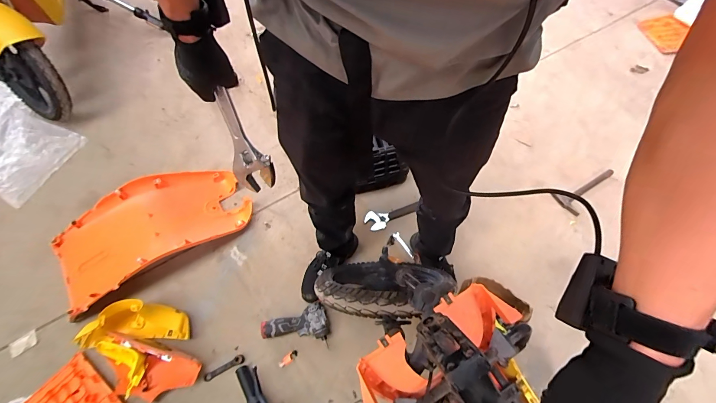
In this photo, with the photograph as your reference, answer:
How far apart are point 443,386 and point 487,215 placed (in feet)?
2.605

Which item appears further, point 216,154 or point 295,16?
point 216,154

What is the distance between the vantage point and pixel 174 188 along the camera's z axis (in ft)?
3.840

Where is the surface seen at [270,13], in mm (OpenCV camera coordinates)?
(-101, -217, 364)

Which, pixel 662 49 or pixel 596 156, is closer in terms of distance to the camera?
pixel 596 156

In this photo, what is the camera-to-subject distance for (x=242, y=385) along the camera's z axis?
949mm

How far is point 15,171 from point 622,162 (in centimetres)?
243.3

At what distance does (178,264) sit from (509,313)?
1067mm

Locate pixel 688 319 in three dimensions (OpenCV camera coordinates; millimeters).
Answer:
(217, 78, 208)

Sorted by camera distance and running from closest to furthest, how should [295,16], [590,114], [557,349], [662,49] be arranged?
[295,16], [557,349], [590,114], [662,49]

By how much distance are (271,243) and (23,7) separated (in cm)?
129.9

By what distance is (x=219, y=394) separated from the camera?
93.8cm

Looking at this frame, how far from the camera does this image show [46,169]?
1283 millimetres

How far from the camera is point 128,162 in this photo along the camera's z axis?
1301mm

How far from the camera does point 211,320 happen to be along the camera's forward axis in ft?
3.393

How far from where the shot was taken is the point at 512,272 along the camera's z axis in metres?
1.093

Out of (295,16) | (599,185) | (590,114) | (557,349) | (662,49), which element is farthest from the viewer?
(662,49)

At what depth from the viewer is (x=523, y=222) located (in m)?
1.188

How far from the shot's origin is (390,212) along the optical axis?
1.193 m

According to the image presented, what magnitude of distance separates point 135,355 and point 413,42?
1102mm

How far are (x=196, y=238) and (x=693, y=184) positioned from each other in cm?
117.2

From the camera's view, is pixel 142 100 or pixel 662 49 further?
pixel 662 49

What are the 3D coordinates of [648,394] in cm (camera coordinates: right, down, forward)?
(21.3, 14.1, 23.2)
